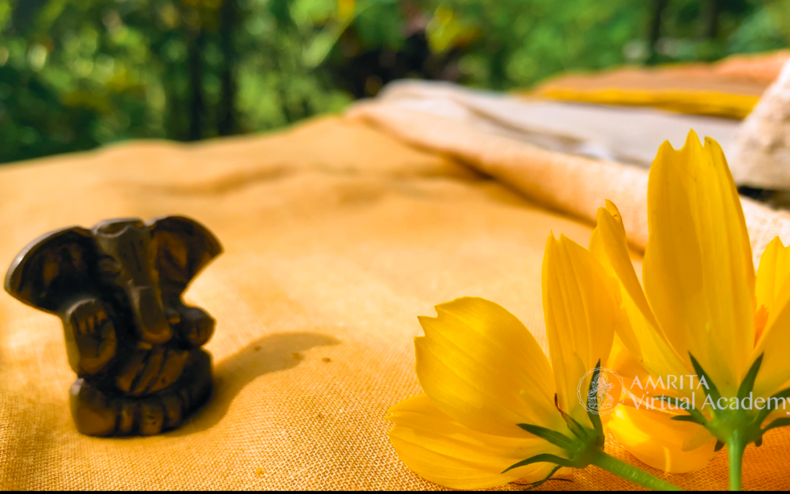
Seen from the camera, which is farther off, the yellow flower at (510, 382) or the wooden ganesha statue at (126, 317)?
The more distant is the wooden ganesha statue.
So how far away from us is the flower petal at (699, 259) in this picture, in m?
Approximately 0.08m.
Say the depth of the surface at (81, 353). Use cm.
It's about 11cm away.
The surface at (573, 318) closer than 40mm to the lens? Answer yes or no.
no
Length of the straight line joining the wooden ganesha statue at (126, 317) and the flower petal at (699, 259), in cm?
Close to 9cm.
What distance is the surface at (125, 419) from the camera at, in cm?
The camera is 12cm from the surface at (125, 419).
